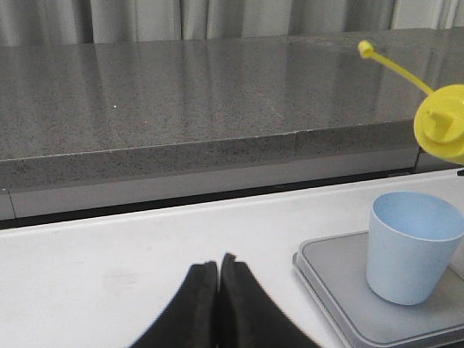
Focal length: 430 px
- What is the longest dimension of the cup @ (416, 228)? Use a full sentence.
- The overall length of the cup @ (416, 228) works out to 10.0 cm.
